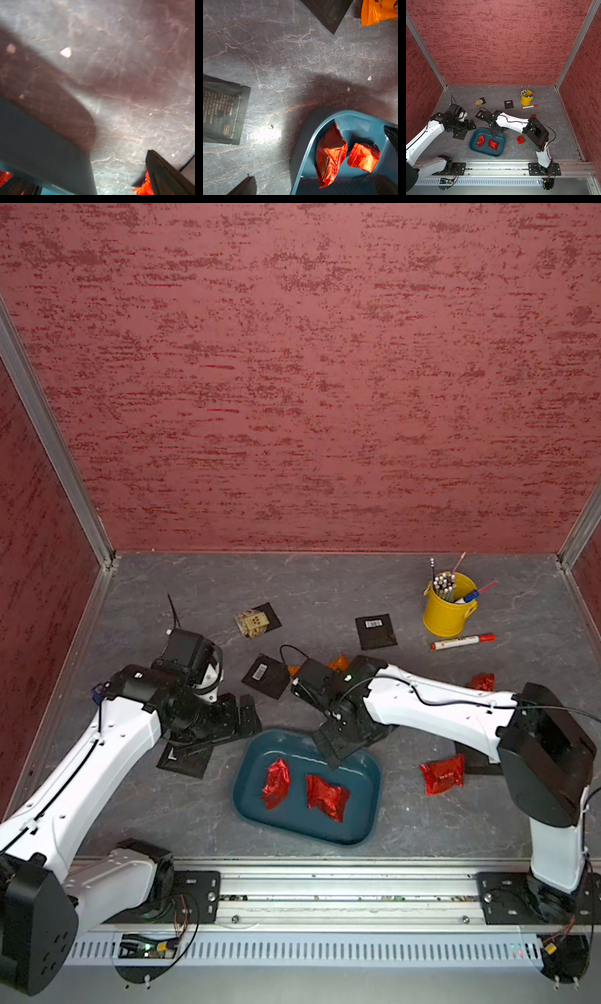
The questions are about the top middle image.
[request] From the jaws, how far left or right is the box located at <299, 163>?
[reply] left by 2.0 centimetres
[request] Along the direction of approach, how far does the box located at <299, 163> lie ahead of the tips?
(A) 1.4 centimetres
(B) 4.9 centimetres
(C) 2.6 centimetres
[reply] B
